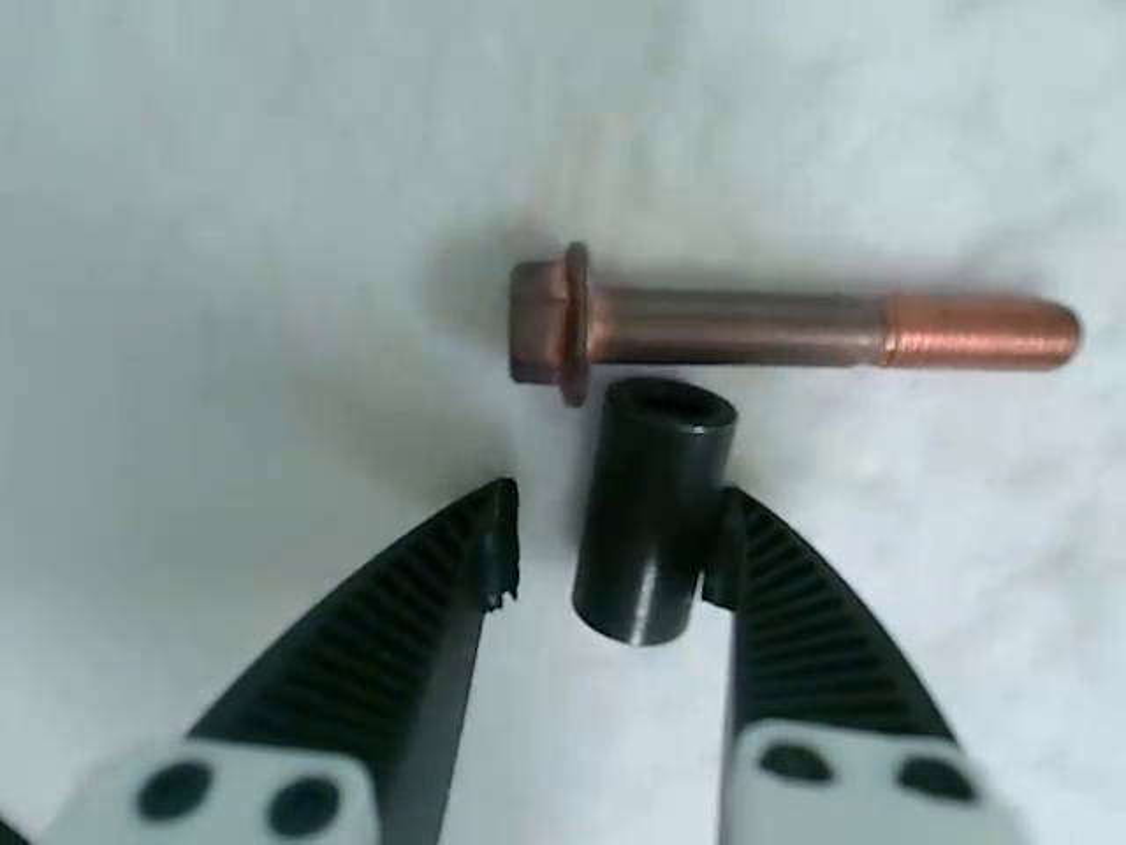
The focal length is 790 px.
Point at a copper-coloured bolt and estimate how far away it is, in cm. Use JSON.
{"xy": [792, 330], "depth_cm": 10.8}
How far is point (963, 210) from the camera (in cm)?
10.8
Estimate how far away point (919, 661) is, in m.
0.134
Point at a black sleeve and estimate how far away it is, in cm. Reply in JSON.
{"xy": [655, 511], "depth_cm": 11.2}
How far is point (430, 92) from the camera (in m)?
0.106
